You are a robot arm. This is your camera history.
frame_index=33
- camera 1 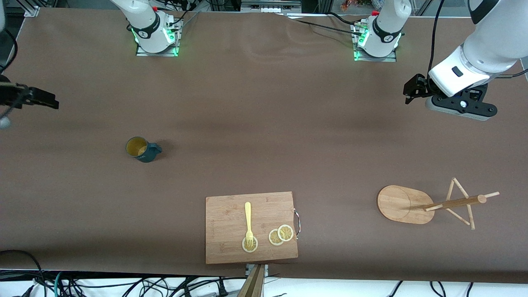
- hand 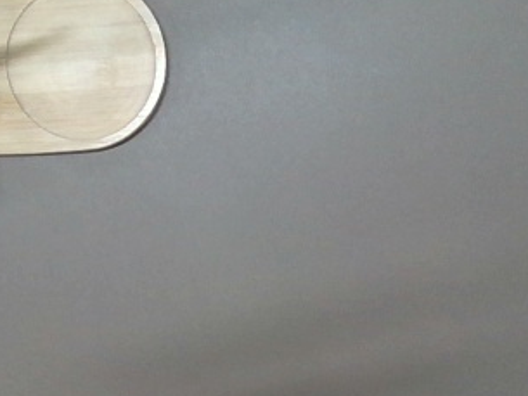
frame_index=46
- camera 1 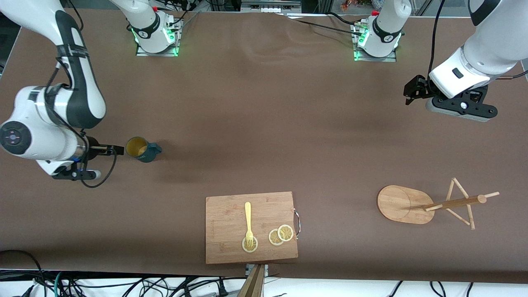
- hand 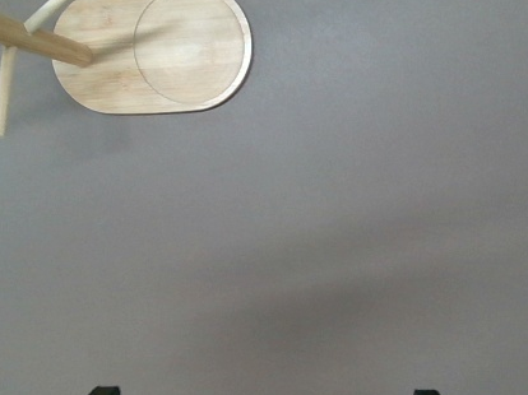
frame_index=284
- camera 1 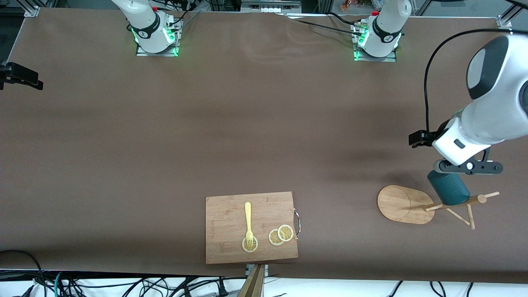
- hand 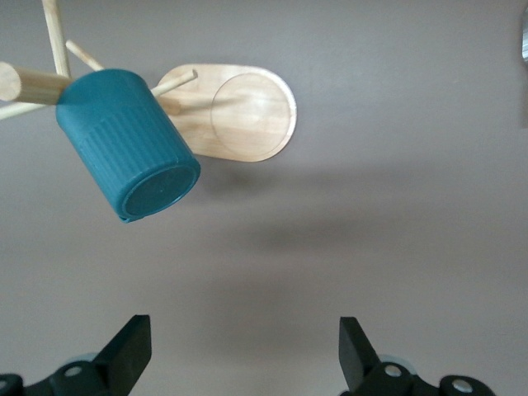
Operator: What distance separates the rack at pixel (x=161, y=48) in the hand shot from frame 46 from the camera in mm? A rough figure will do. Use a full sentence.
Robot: Looking through the camera, the rack at pixel (x=161, y=48) in the hand shot from frame 46 is about 542mm away.
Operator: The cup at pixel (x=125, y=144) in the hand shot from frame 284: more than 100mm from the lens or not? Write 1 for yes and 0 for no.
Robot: 1
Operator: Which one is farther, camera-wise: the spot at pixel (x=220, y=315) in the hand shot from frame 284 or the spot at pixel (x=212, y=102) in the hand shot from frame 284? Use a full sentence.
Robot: For the spot at pixel (x=220, y=315) in the hand shot from frame 284 versus the spot at pixel (x=212, y=102) in the hand shot from frame 284, the deeper object is the spot at pixel (x=220, y=315) in the hand shot from frame 284.
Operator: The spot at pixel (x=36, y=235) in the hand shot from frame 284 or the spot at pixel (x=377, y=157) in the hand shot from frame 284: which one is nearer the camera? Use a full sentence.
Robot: Between the spot at pixel (x=36, y=235) in the hand shot from frame 284 and the spot at pixel (x=377, y=157) in the hand shot from frame 284, the lens is nearest to the spot at pixel (x=377, y=157) in the hand shot from frame 284.
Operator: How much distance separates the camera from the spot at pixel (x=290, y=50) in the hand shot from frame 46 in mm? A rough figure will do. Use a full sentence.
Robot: From where the picture was taken, the spot at pixel (x=290, y=50) in the hand shot from frame 46 is about 534mm away.
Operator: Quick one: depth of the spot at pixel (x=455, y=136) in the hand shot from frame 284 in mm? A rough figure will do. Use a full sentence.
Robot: The depth of the spot at pixel (x=455, y=136) in the hand shot from frame 284 is 453mm.
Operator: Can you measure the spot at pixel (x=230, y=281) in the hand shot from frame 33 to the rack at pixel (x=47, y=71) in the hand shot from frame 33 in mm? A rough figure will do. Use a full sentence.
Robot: Taking depth into account, the spot at pixel (x=230, y=281) in the hand shot from frame 33 and the rack at pixel (x=47, y=71) in the hand shot from frame 33 are 222mm apart.
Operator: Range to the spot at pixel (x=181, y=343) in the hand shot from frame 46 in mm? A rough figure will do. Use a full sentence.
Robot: The spot at pixel (x=181, y=343) in the hand shot from frame 46 appears at a camera distance of 592mm.
